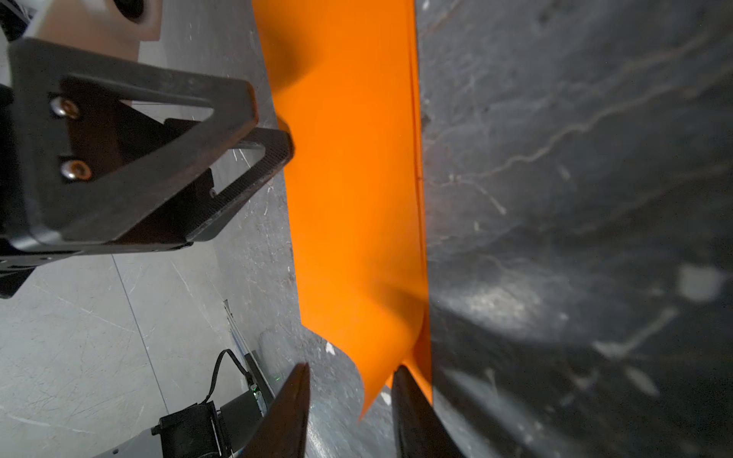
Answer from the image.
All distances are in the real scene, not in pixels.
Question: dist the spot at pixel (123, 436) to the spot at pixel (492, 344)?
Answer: Estimated: 0.840 metres.

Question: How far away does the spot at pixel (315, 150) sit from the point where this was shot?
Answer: Around 0.119 metres.

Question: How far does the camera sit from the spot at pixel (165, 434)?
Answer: 0.329 metres, roughly.

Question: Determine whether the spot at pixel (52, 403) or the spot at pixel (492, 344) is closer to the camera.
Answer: The spot at pixel (492, 344) is nearer the lens.

